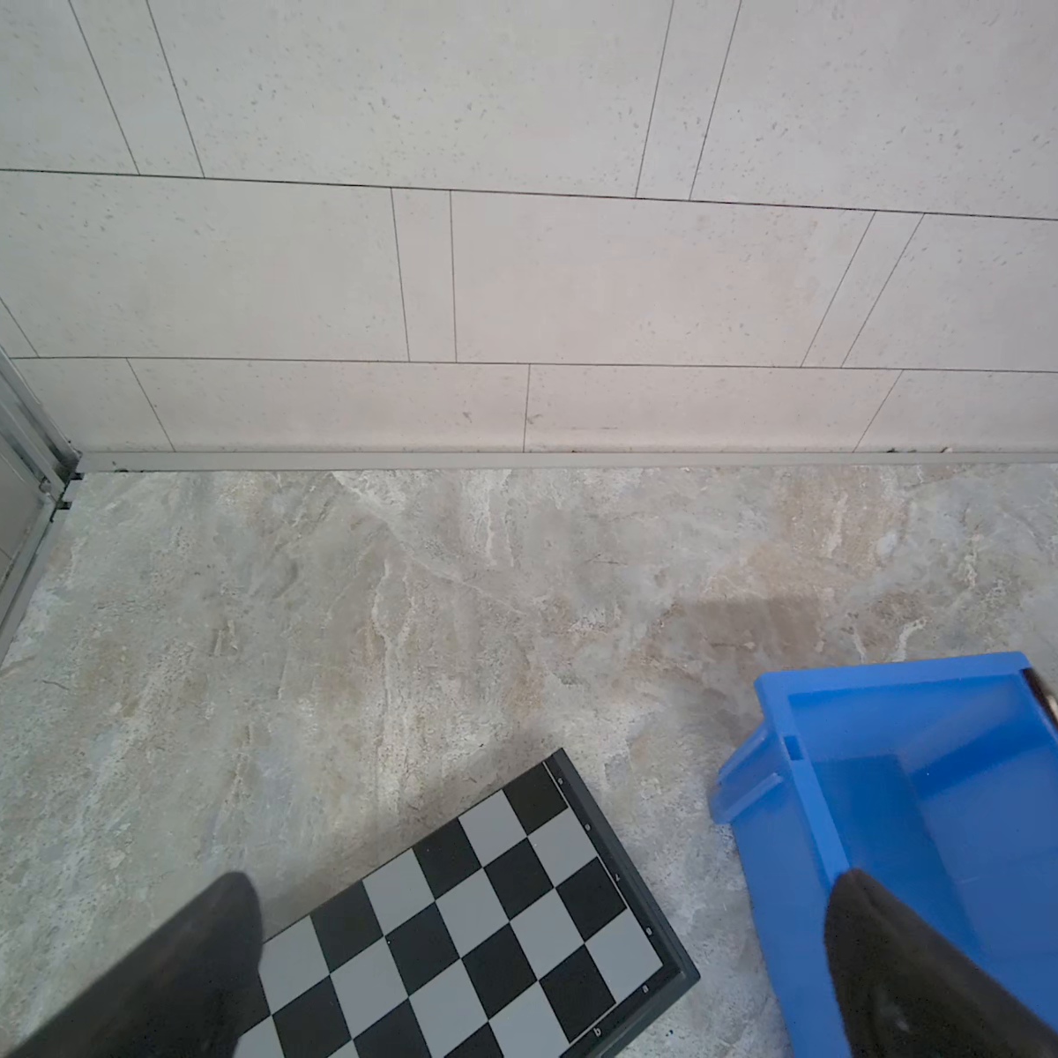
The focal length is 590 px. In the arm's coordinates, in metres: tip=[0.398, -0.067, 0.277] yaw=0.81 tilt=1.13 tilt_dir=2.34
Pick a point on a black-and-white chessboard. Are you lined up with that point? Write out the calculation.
Black-and-white chessboard: at (502, 942)
Spot straight below the gripper: (511, 979)
Gap right in the picture ≈ -0.005 m
Gap up in the picture ≈ 0.014 m
Picture right, in the arm's axes = (cos(yaw), sin(yaw)) = (cos(0.81), sin(0.81)) = (0.689, 0.724)
Picture up, in the arm's axes = (-sin(yaw), cos(yaw)) = (-0.724, 0.689)
Move = gap right × picture right + gap up × picture up = -0.005 × (0.689, 0.724) + 0.014 × (-0.724, 0.689) = (-0.014, 0.006) m
New position = tip + move = (0.398, -0.067) + (-0.014, 0.006) = (0.384, -0.061) m
Length of the move = √((-0.014)² + 0.006²) = 0.015 m
Lined up (within 0.02 m)? 0.015 < 0.02, so yes
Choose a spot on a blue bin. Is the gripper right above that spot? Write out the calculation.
Blue bin: at (907, 773)
Spot straight below the gripper: (511, 979)
Gap right in the picture ≈ 0.252 m
Gap up in the picture ≈ 0.105 m
Picture right, in the arm's axes = (cos(yaw), sin(yaw)) = (cos(0.81), sin(0.81)) = (0.689, 0.724)
Picture up, in the arm's axes = (-sin(yaw), cos(yaw)) = (-0.724, 0.689)
Move = gap right × picture right + gap up × picture up = 0.252 × (0.689, 0.724) + 0.105 × (-0.724, 0.689) = (0.098, 0.255) m
New position = tip + move = (0.398, -0.067) + (0.098, 0.255) = (0.496, 0.188) m
Length of the move = √(0.098² + 0.255²) = 0.273 m
Lined up (within 0.02 m)? 0.273 ≥ 0.02, so no
